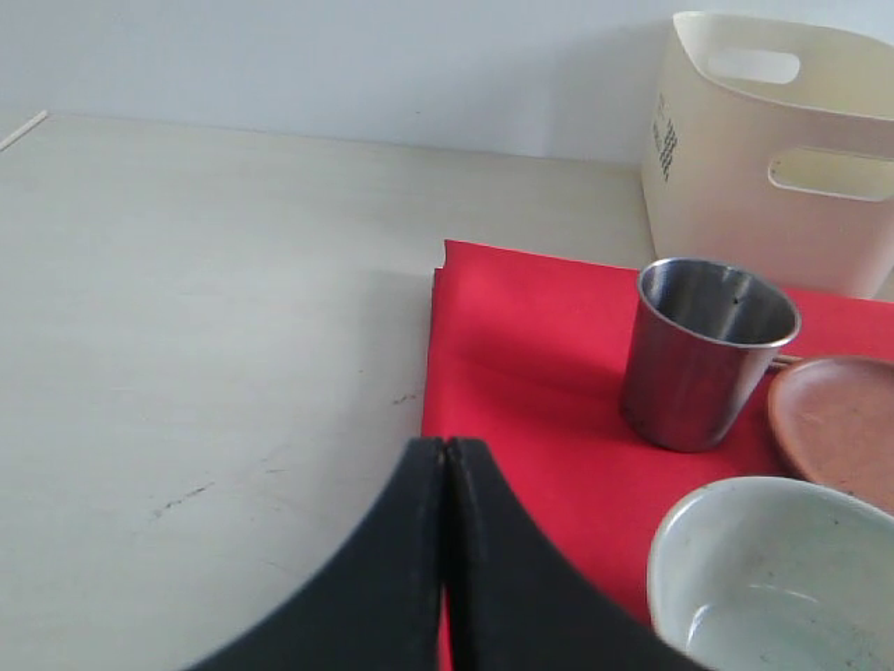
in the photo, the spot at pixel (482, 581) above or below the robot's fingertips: below
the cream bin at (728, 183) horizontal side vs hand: right
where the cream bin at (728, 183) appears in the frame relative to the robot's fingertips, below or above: above
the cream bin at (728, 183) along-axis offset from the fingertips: 349 millimeters
